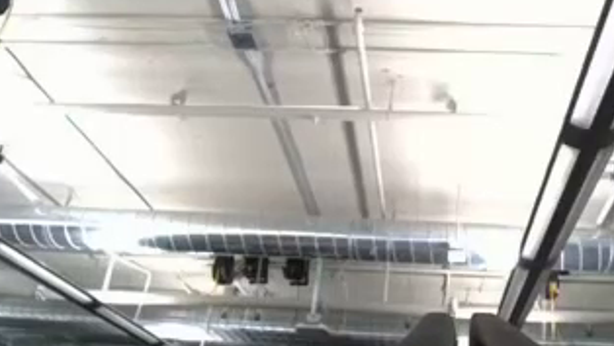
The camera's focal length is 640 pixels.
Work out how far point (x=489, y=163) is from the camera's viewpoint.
143.8 inches
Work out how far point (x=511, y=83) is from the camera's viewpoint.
121.9 inches
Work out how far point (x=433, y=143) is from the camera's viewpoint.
141.5 inches
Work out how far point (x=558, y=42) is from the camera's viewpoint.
110.4 inches
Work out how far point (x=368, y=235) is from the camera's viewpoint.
168.5 inches
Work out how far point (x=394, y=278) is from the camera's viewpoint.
190.4 inches
